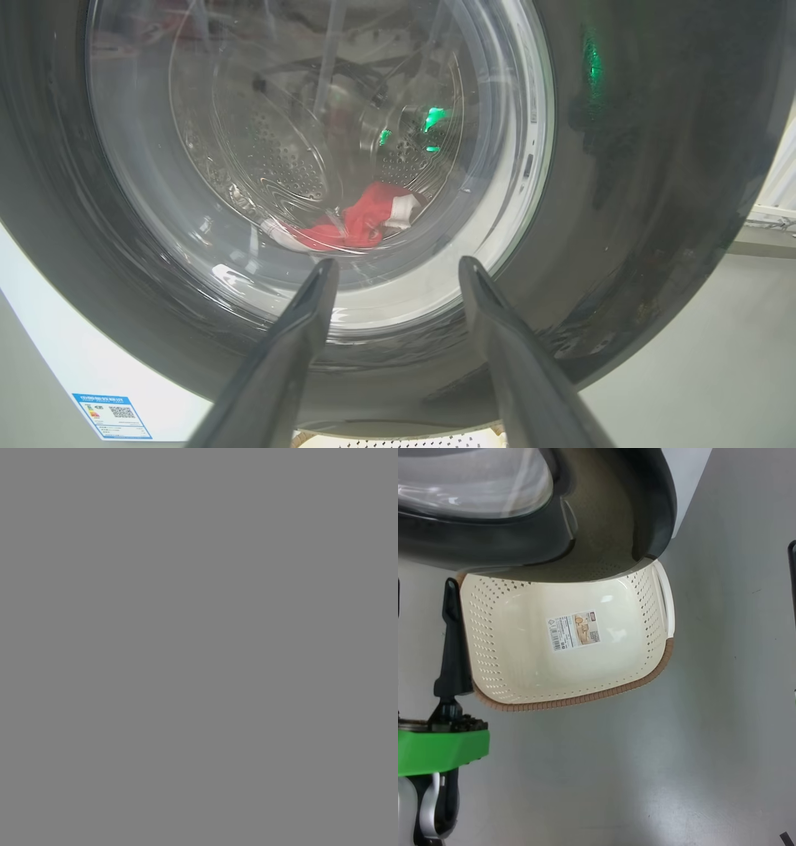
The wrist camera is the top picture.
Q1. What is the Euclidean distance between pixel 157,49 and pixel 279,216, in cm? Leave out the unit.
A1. 18.3

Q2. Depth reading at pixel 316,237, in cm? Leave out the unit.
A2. 36.4

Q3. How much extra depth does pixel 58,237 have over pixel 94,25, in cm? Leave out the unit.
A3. 3.5

